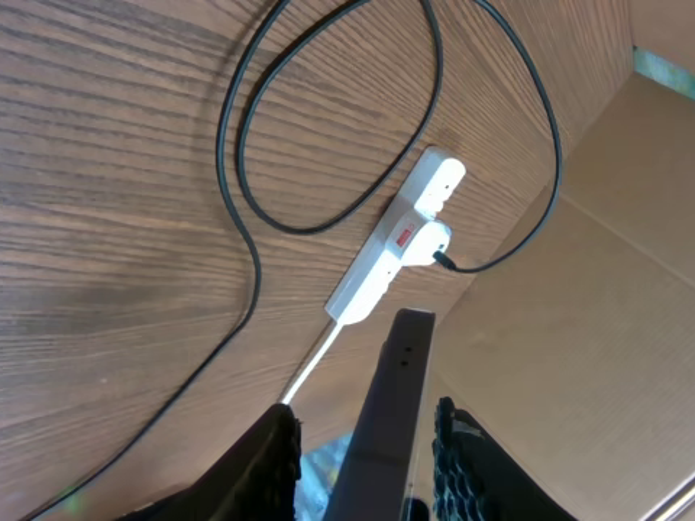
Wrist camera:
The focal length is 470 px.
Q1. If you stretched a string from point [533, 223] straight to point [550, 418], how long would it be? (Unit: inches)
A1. ~13 inches

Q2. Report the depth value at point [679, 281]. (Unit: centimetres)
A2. I'd estimate 65 centimetres.

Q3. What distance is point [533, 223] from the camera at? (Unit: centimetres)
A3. 77 centimetres or so.

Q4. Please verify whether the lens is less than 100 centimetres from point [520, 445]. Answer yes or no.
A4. Yes.

